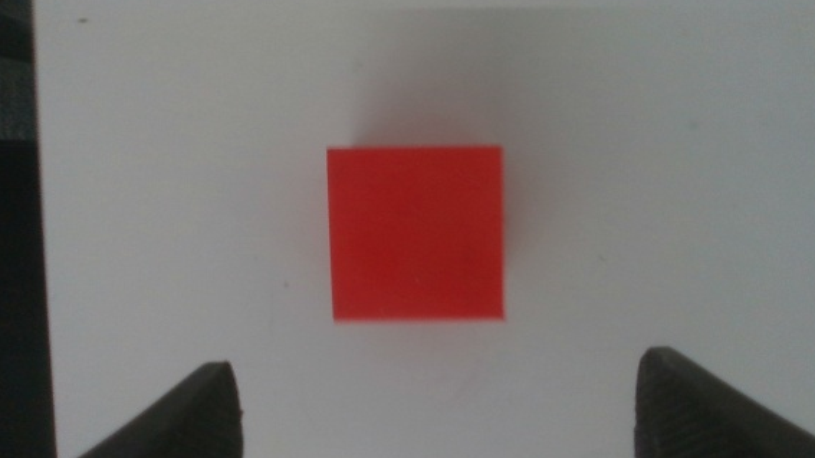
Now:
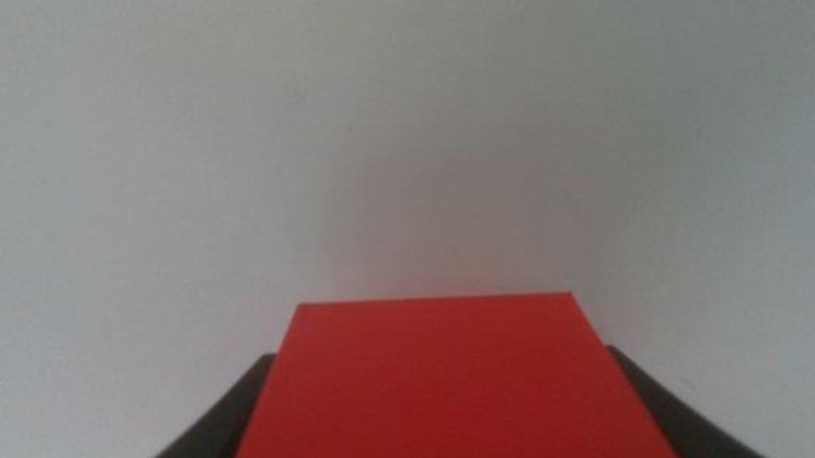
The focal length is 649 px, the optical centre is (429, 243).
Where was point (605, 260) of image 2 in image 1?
[563, 184]
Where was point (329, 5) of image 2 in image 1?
[397, 25]
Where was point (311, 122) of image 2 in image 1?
[383, 93]
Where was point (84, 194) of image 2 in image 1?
[248, 133]
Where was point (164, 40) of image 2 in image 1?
[303, 44]
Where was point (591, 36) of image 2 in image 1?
[550, 45]
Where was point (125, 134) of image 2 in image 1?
[276, 98]
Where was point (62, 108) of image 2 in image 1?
[242, 82]
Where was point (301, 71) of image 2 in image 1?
[379, 63]
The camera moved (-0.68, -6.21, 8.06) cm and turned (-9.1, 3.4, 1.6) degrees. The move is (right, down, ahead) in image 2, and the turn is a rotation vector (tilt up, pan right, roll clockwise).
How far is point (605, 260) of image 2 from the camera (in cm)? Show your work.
Same point in image 1: (563, 184)
Lens distortion: small
With the camera's turn undone = (563, 184) rotated by (9.1, -3.4, -1.6) degrees = (523, 76)
Disparity in y = 76 - 260 = -184 px
Pixels from centre = 76 - 243 = -167 px
Depth = (focal length × move down - pixels from centre × move ahead) / disparity = (649 × (-6.21) - (-167) × 8.06) / (-184) = (-4030.29 - (-1346.02)) / (-184) = -2684.27 / (-184) = 14.6 cm
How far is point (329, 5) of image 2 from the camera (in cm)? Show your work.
Same point in image 1: (397, 25)
Lens distortion: small
With the camera's turn undone = (397, 25) rotated by (9.1, -3.4, -1.6) degrees = (346, -97)
Disparity in y = -97 - 5 = -102 px
Pixels from centre = -97 - 243 = -340 px
Depth = (focal length × move down - pixels from centre × move ahead) / disparity = (649 × (-6.21) - (-340) × 8.06) / (-102) = (-4030.29 - (-2740.4)) / (-102) = -1289.89 / (-102) = 12.6 cm
